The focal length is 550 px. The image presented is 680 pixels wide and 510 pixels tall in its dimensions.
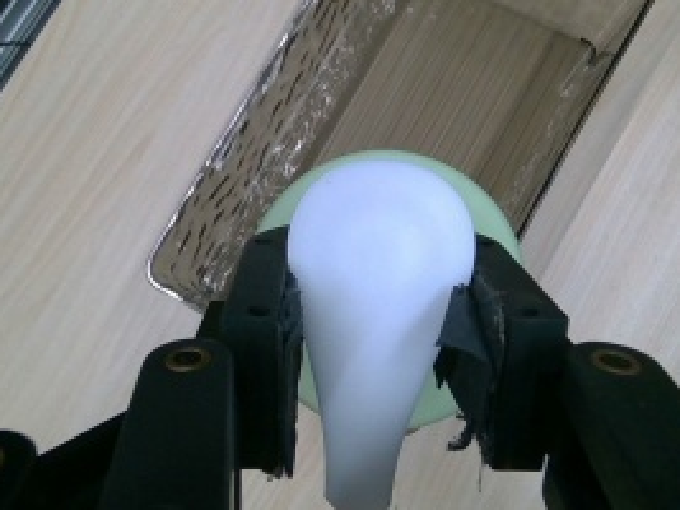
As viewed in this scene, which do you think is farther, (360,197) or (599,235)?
(599,235)

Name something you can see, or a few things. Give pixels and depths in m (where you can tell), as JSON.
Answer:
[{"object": "pale green bottle", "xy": [495, 210]}, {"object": "smoky plastic bin", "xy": [317, 93], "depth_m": 0.359}, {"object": "bench", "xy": [62, 230], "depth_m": 0.365}]

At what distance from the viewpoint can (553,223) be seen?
0.339 meters

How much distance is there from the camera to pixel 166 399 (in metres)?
0.064

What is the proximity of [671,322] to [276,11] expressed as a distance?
0.315 m

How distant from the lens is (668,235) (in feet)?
1.090

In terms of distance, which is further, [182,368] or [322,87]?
[322,87]

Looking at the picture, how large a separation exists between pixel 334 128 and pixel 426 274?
277 mm

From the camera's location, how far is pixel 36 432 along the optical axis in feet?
1.146

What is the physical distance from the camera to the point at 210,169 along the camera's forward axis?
282 millimetres

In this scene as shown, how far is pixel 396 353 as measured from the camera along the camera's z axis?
0.093 m

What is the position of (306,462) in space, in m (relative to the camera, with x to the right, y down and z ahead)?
(-0.020, 0.125, 0.334)

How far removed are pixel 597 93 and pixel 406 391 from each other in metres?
0.228

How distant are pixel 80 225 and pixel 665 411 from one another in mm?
370

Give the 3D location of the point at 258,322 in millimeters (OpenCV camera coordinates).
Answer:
(-11, 9, 77)

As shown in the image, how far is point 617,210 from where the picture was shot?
336mm

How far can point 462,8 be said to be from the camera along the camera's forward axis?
360 mm

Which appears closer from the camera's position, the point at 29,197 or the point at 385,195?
the point at 385,195
